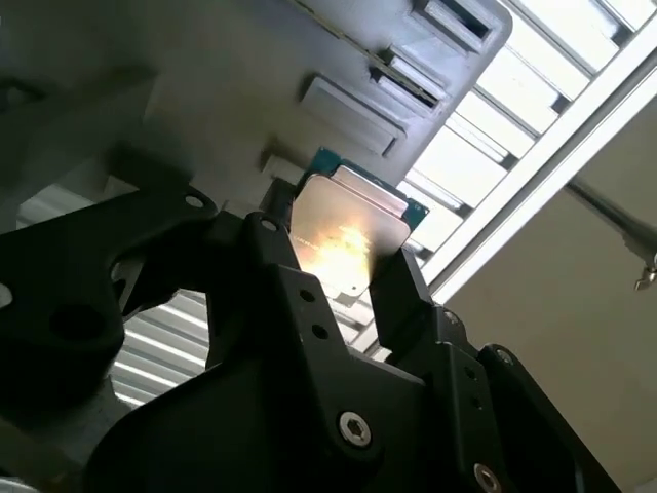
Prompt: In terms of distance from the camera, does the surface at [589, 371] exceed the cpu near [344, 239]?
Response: yes

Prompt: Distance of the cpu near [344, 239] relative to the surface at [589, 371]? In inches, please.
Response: They're about 69.8 inches apart.

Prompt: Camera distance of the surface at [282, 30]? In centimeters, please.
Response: About 20.1 centimeters.

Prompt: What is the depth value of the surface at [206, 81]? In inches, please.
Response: The camera is 8.4 inches from the surface at [206, 81].

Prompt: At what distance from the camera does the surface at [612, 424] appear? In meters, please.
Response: Close to 1.737 meters.

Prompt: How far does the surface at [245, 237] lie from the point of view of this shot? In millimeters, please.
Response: The depth is 104 millimeters.

